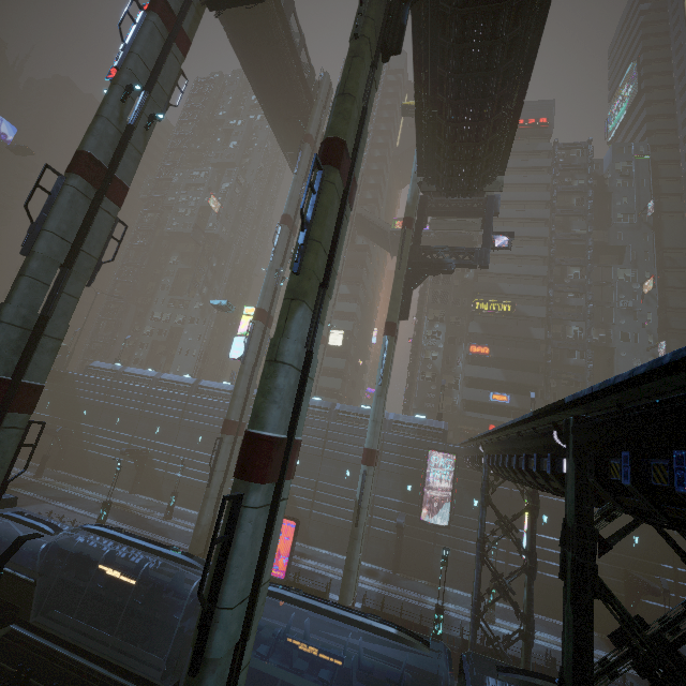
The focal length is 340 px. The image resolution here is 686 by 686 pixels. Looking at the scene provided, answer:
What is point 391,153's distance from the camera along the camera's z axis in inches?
2552

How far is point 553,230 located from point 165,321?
6597 centimetres

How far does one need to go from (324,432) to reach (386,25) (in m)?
32.1

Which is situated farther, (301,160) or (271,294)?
(301,160)

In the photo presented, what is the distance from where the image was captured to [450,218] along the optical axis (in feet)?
126

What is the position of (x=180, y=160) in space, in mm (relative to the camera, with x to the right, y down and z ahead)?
(-34502, -38829, 72875)

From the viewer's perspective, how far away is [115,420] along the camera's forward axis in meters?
43.1

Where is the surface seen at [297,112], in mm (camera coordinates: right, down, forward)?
(-4653, -23591, 35031)

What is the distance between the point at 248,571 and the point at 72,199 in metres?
14.5

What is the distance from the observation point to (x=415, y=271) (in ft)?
88.0

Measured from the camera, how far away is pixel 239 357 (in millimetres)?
27688

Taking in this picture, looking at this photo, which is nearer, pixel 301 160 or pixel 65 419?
pixel 301 160

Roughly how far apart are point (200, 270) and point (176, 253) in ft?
34.5

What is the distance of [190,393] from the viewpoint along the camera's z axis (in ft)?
138

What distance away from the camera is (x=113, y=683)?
36.4ft

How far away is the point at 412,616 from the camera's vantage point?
21.1m

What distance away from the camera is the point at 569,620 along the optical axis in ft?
23.6

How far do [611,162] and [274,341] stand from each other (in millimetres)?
66358

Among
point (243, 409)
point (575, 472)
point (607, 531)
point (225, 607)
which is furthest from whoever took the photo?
point (607, 531)

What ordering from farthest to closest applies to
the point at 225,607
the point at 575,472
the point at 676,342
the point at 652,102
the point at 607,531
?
the point at 652,102
the point at 676,342
the point at 607,531
the point at 575,472
the point at 225,607

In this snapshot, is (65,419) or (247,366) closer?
(247,366)

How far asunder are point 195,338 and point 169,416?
75.0 ft

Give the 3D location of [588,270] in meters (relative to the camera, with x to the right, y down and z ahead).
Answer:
(32.59, -9.58, 45.44)
